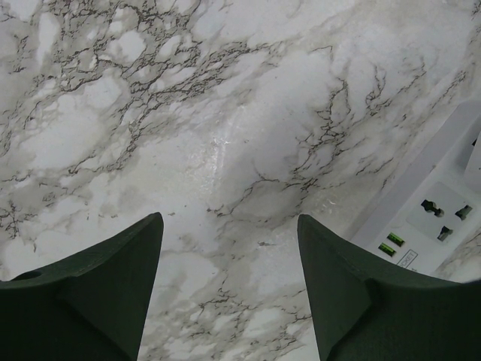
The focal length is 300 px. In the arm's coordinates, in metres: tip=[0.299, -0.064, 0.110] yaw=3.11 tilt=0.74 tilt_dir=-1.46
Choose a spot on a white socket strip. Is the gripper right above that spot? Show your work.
White socket strip: at (430, 212)
Spot straight below the gripper: (250, 190)
Offset right in the image ≈ 0.128 m
Offset up in the image ≈ -0.008 m
Image right, in the arm's axes = (cos(yaw), sin(yaw)) = (cos(3.11), sin(3.11)) = (-1.000, 0.032)
Image up, in the arm's axes = (-sin(yaw), cos(yaw)) = (-0.032, -1.000)
Move = offset right * image right + offset up * image up = 0.128 * (-1.000, 0.032) + (-0.008) * (-0.032, -1.000) = (-0.128, 0.012) m
Target = tip + move = (0.299, -0.064) + (-0.128, 0.012) = (0.171, -0.052) m
Length of the move = sqrt((-0.128)^2 + 0.012^2) = 0.129 m
Lined up (within 0.02 m)? 0.129 >= 0.02, so no
